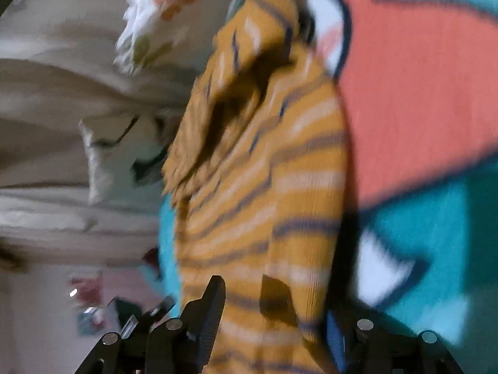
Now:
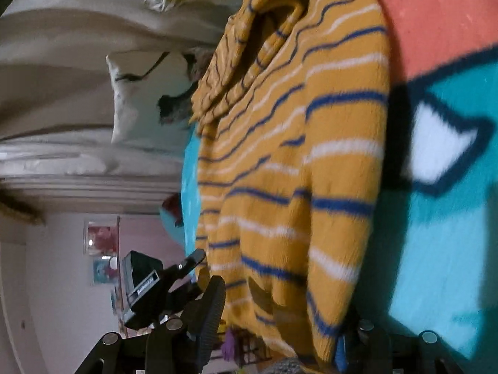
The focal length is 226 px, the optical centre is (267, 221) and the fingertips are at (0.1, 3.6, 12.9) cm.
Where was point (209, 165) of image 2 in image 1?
[184, 244]
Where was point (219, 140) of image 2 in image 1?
[191, 219]
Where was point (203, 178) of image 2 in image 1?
[180, 257]
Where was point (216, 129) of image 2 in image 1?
[188, 206]
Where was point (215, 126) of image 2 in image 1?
[187, 203]
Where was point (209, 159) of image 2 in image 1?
[184, 236]
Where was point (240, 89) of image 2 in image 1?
[207, 170]
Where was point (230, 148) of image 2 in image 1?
[202, 230]
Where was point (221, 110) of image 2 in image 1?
[191, 188]
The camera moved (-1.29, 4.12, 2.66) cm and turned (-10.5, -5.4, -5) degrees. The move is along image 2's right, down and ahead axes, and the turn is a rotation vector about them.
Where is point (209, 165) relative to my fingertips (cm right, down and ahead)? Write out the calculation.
Match in image 1: (184, 244)
Lens distortion: too large to triangulate
Depth ≈ 30.2 cm
Right of the camera ≈ -8.2 cm
Down from the camera ≈ -7.9 cm
From the fingertips = (right, down, depth) - fingertips = (-8.2, -7.9, 30.2) - (0.1, 3.6, 12.9) = (-8.3, -11.5, 17.3) cm
Between the fingers? no
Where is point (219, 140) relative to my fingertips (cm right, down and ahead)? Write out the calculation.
Match in image 1: (191, 219)
Lens distortion: too large to triangulate
Depth ≈ 29.8 cm
Right of the camera ≈ -6.7 cm
Down from the camera ≈ -11.4 cm
From the fingertips = (right, down, depth) - fingertips = (-6.7, -11.4, 29.8) - (0.1, 3.6, 12.9) = (-6.8, -15.0, 16.9) cm
Between the fingers? no
